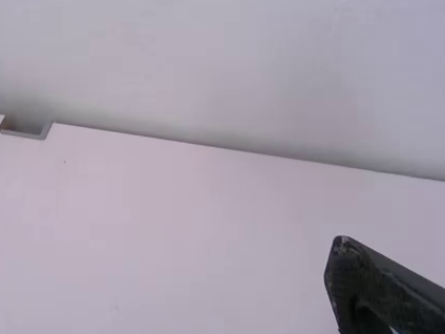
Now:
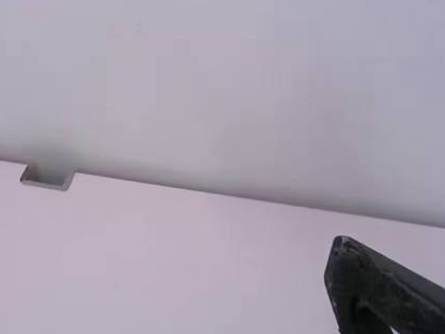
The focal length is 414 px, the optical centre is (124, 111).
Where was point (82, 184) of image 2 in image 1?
[62, 136]
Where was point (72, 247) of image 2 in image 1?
[50, 192]
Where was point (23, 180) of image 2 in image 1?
[1, 129]
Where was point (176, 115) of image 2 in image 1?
[153, 64]
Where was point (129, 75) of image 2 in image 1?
[106, 23]
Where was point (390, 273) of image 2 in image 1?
on the gripper
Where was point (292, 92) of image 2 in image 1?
[265, 42]
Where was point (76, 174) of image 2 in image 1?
[53, 124]
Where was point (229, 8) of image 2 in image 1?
out of view
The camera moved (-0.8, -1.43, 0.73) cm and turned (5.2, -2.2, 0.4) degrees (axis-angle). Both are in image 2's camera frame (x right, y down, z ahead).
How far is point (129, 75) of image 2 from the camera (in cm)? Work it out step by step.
In image 1: (106, 23)
Lens distortion: small
Corrected for the turn = (106, 23) rotated by (-5.2, 2.2, -0.4) degrees = (122, 62)
Disparity in y = 62 - 75 = -13 px
Pixels from centre = 62 - 111 = -49 px
Depth = (focal length × move down - pixels from centre × move ahead) / disparity = (414 × (-1.43) - (-49) × 0.73) / (-13) = (-592.02 - (-35.77)) / (-13) = -556.25 / (-13) = 42.8 cm
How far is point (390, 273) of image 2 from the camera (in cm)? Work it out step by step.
In image 1: it moves with the camera, so can't triangulate
Depth ≈ 7.2 cm
